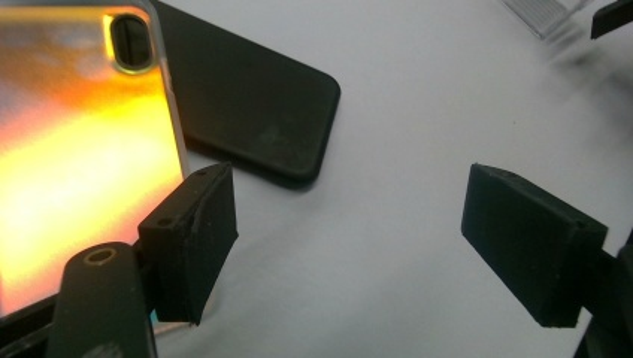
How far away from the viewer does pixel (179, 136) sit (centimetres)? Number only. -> 14.6
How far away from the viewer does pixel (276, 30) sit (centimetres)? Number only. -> 21.0
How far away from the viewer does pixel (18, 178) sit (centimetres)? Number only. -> 12.6
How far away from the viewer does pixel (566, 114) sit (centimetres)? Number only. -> 27.6
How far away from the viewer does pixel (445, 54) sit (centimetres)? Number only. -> 25.7
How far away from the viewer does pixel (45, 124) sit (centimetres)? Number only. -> 13.4
